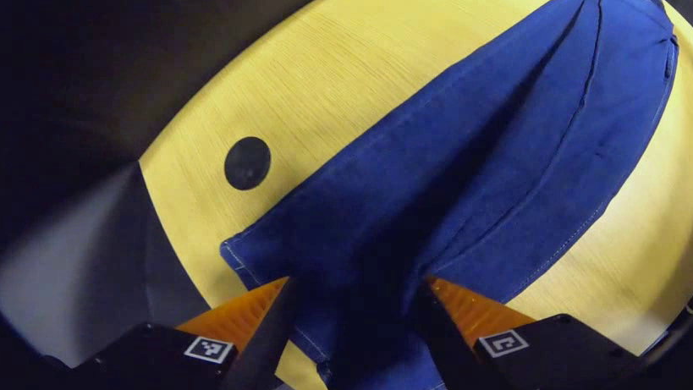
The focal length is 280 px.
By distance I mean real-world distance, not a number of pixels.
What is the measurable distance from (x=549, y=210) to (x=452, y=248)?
0.087m

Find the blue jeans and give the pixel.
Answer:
(486, 163)

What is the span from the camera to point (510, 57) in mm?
183

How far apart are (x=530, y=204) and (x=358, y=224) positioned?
0.451 ft

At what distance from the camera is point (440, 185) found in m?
0.199

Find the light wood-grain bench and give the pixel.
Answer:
(333,62)

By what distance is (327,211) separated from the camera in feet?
0.713

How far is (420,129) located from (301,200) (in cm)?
11.7

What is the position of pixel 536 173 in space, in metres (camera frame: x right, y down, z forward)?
(0.149, -0.013, 0.174)

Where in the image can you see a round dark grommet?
(247,162)

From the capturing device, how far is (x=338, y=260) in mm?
213

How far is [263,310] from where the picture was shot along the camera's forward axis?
12.0cm

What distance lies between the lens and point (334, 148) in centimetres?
22.1

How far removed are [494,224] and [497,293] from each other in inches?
2.53

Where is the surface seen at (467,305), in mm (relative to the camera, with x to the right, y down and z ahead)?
(58, 64, 114)

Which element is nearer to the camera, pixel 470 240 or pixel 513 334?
pixel 513 334

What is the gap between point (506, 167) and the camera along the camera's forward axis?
0.181 meters

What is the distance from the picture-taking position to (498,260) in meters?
0.177

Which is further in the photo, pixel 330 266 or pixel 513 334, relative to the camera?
pixel 330 266

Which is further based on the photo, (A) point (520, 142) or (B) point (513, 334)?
(A) point (520, 142)
